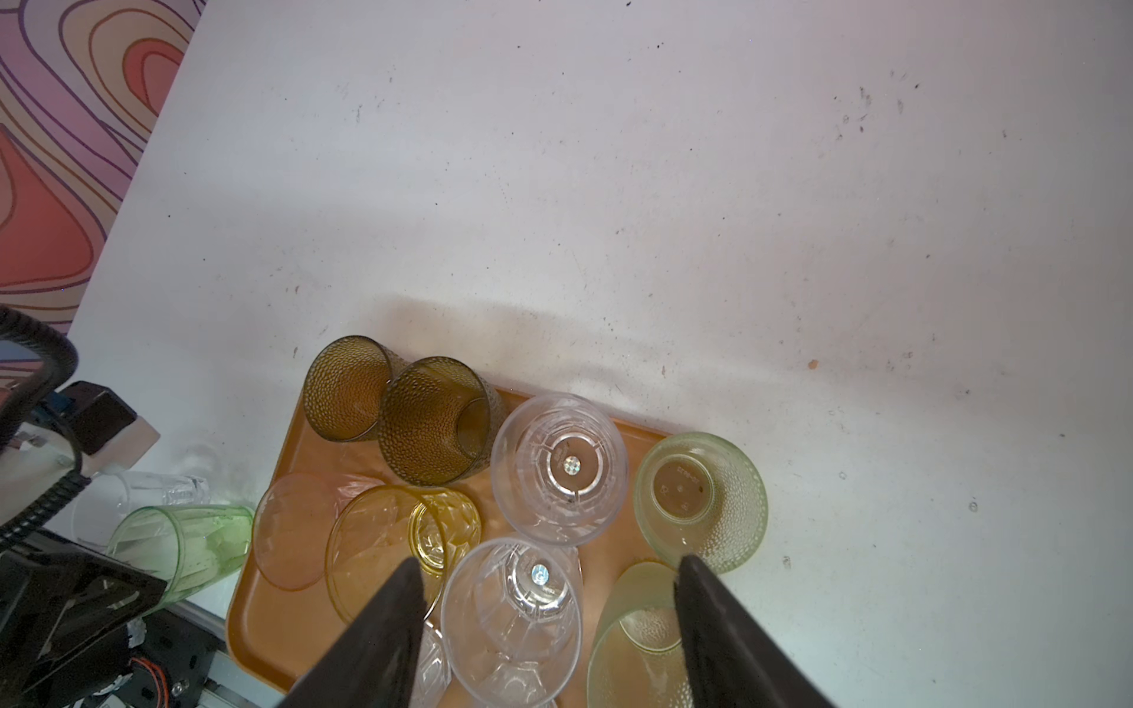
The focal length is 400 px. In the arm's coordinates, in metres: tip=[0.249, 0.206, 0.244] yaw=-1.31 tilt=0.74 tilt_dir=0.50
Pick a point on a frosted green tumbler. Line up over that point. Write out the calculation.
Frosted green tumbler: pixel (186, 544)
Going straight down, the gripper lands at: (602, 497)
Gap right in the picture: about -0.315 m
Gap up in the picture: about -0.030 m
Picture right, in the arm's axes = (cos(yaw), sin(yaw)) = (cos(-1.31), sin(-1.31)) = (0.258, -0.966)
Picture up, in the arm's axes = (-sin(yaw), cos(yaw)) = (0.966, 0.258)
Move = gap right * picture right + gap up * picture up = -0.315 * (0.258, -0.966) + (-0.030) * (0.966, 0.258) = (-0.110, 0.297) m
Goal = tip + move = (0.249, 0.206) + (-0.110, 0.297) = (0.139, 0.503) m
Distance to move = sqrt((-0.110)^2 + 0.297^2) = 0.317 m
Lined up already (within 0.02 m)? 0.317 >= 0.02, so no
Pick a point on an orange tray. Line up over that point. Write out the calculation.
Orange tray: pixel (285, 628)
Going straight down, the gripper lands at: (602, 497)
Gap right in the picture: about -0.279 m
Gap up in the picture: about -0.104 m
Picture right, in the arm's axes = (cos(yaw), sin(yaw)) = (cos(-1.31), sin(-1.31)) = (0.258, -0.966)
Picture up, in the arm's axes = (-sin(yaw), cos(yaw)) = (0.966, 0.258)
Move = gap right * picture right + gap up * picture up = -0.279 * (0.258, -0.966) + (-0.104) * (0.966, 0.258) = (-0.172, 0.243) m
Goal = tip + move = (0.249, 0.206) + (-0.172, 0.243) = (0.077, 0.449) m
Distance to move = sqrt((-0.172)^2 + 0.243^2) = 0.298 m
Lined up already (within 0.02 m)? 0.298 >= 0.02, so no
